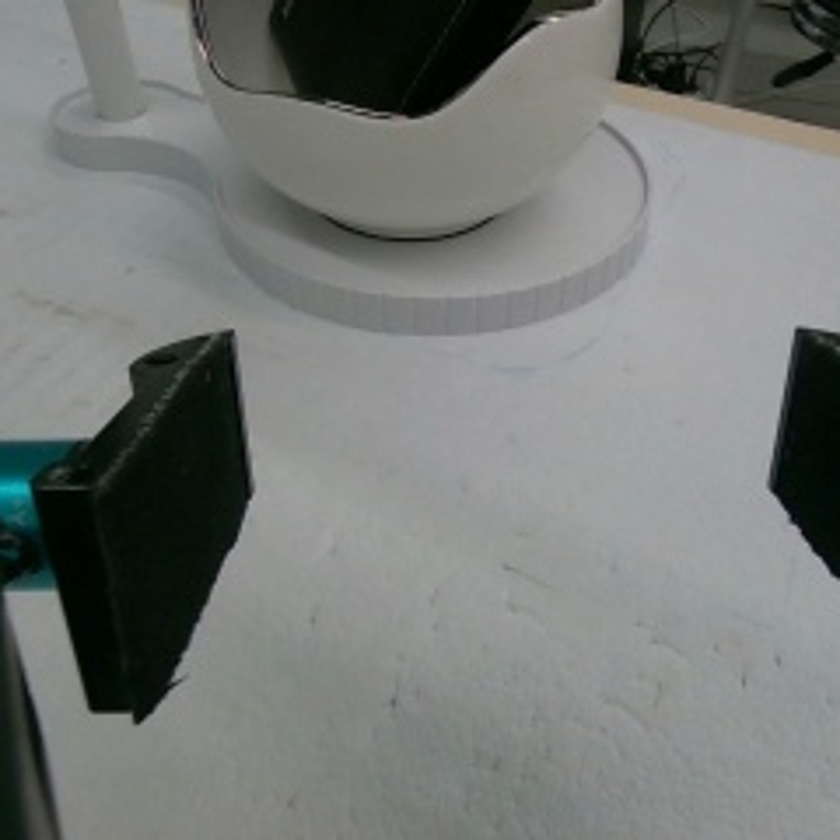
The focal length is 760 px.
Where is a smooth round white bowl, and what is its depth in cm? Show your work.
Position in the image: (404, 176)
Endpoints: (218, 119), (596, 119)
Size in the image = 596 - 218 = 378 px
True size ≈ 11.2 cm
Distance = focal length · true size / size in the image = 760 · 11.2 / 378 = 22.5 cm
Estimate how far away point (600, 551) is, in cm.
19.0
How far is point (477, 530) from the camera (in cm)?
19.4
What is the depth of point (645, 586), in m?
0.18
